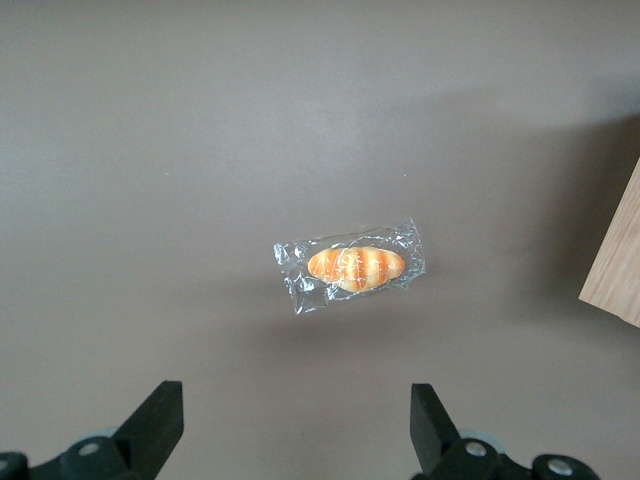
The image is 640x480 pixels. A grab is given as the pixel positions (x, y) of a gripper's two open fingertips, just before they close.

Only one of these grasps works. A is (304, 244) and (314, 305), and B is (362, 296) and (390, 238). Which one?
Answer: B

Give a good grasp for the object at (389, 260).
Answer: [[352, 234], [360, 296]]

